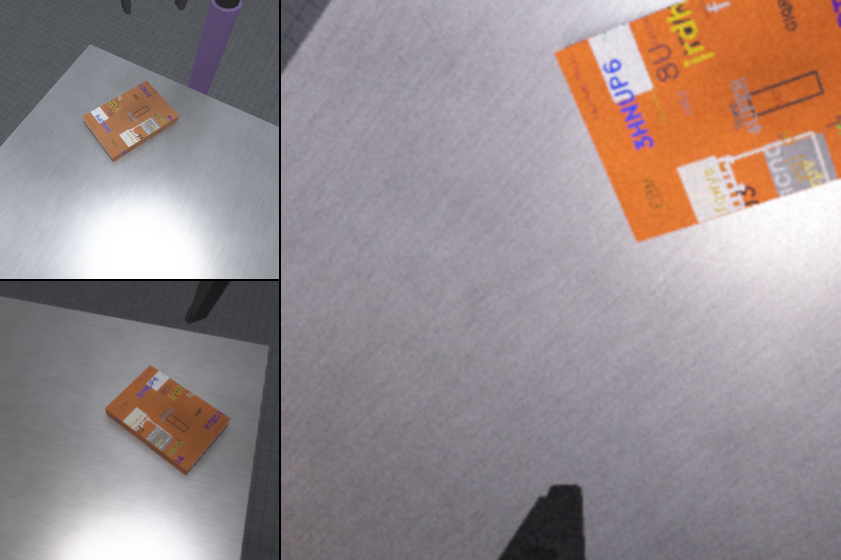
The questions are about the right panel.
The distance from the camera to point (378, 307) is 53.9 cm.
The distance from the camera to the book at (749, 91) is 36.7 cm.
The distance from the camera to point (472, 300) is 51.3 cm.
The distance from the camera to point (728, 84) is 36.9 cm.
The distance from the camera to point (327, 172) is 50.0 cm.
